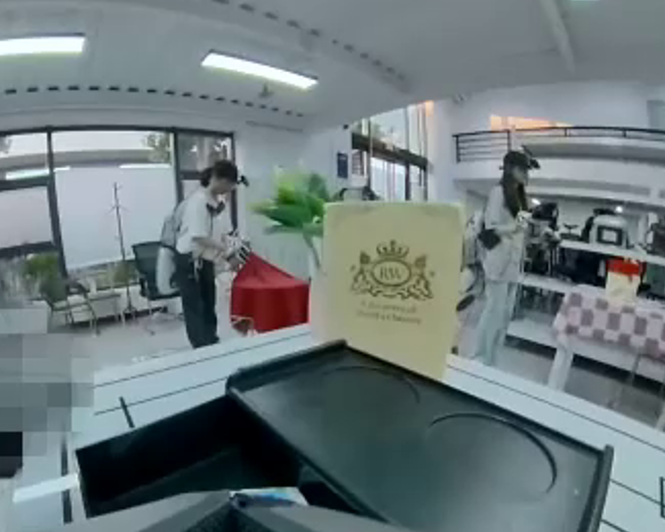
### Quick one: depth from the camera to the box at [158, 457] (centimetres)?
Roughly 18.0 centimetres

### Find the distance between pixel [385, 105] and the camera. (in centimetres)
Roughly 441.8 centimetres

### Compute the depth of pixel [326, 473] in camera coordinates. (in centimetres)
Roughly 14.5 centimetres

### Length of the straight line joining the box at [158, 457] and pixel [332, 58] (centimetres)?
Roughly 378.2 centimetres

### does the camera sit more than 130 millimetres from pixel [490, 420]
Yes

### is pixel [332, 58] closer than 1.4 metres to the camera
No

